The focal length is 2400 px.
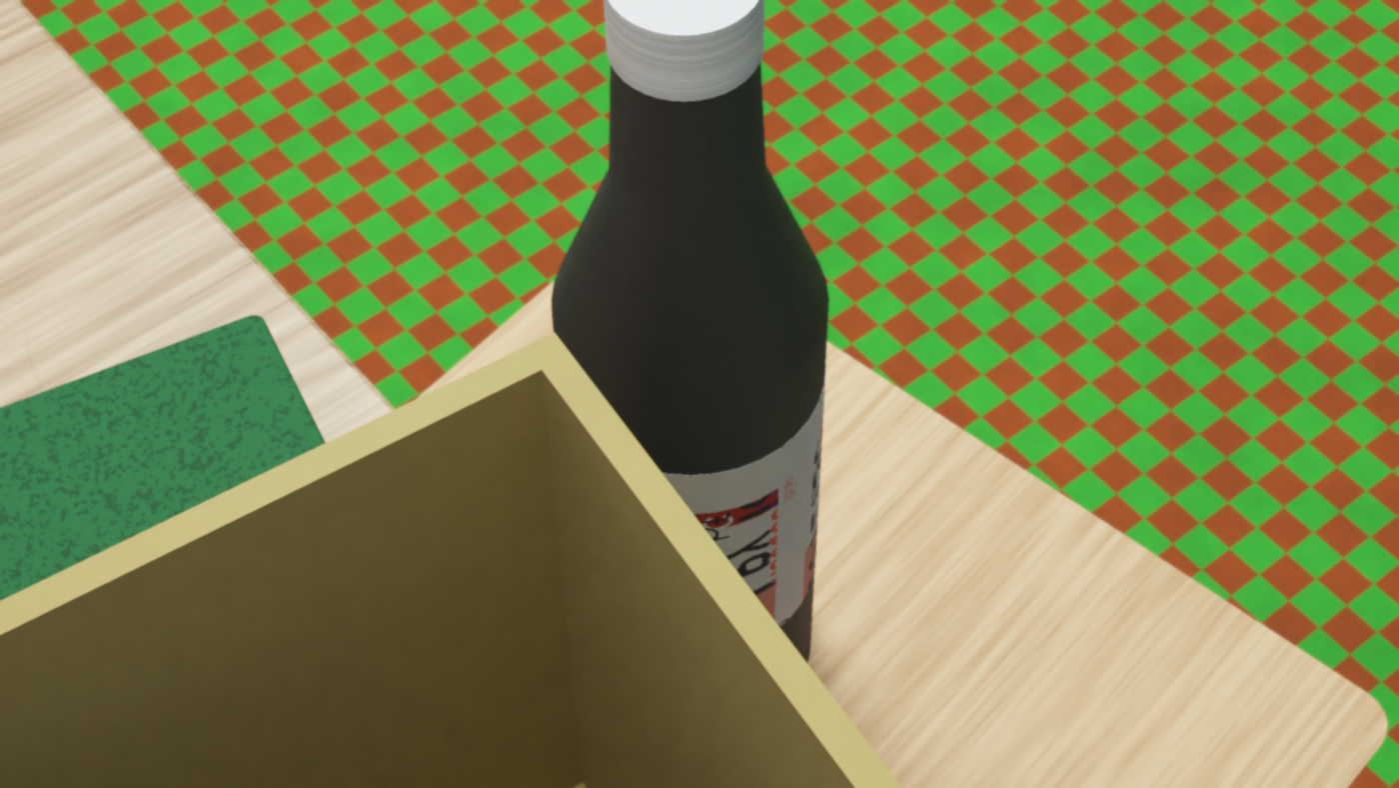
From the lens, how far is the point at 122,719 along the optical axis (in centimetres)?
46.9

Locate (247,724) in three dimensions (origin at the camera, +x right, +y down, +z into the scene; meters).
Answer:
(-0.093, 0.068, 0.495)

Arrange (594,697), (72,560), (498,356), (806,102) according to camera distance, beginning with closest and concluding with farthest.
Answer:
(594,697) < (72,560) < (498,356) < (806,102)

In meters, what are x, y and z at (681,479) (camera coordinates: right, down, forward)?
(-0.004, 0.018, 0.519)

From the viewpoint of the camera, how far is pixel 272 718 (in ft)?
1.64

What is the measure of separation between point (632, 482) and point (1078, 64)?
1.37 m

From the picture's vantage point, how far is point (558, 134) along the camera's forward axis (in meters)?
1.73

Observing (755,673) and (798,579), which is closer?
(755,673)

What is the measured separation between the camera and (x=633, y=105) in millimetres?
455

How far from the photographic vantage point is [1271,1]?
180.2 centimetres

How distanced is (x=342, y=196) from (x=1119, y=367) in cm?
55.3

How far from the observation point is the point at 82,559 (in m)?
0.60

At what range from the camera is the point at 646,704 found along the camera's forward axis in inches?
20.05

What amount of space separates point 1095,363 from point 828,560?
0.98 metres

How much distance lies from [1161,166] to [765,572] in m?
1.20

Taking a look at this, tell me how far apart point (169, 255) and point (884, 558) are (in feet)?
0.76

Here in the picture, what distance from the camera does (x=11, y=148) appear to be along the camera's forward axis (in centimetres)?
73.6

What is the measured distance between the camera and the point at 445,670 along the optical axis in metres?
0.52

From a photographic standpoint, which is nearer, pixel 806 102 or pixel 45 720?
pixel 45 720

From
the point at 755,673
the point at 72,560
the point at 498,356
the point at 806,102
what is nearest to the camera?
the point at 755,673

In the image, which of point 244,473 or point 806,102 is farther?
point 806,102

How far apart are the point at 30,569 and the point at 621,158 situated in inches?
8.46

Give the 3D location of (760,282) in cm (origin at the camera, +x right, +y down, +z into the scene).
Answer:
(1.3, -2.3, 48.9)
